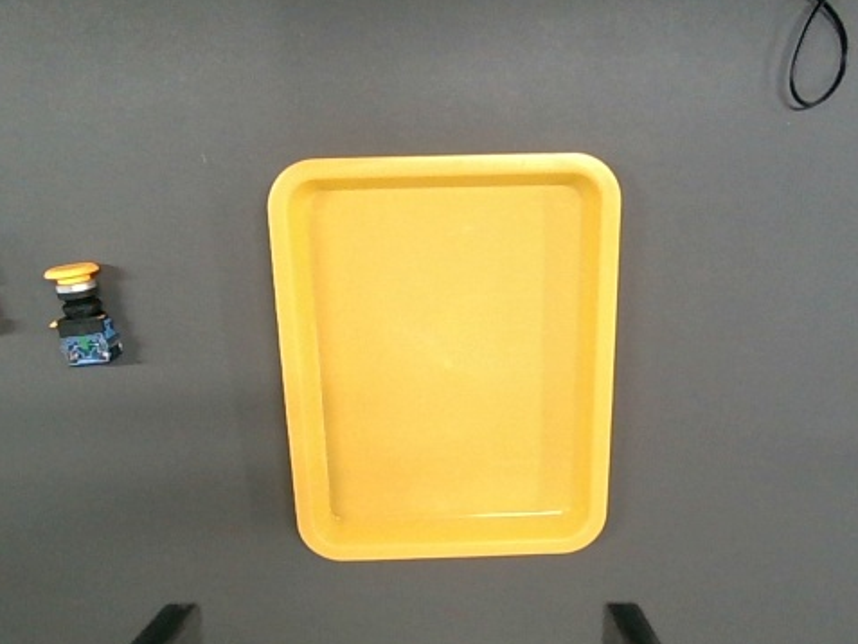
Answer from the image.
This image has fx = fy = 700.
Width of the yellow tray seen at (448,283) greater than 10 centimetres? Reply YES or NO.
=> YES
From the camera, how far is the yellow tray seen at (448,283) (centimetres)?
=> I'd estimate 56.7 centimetres.
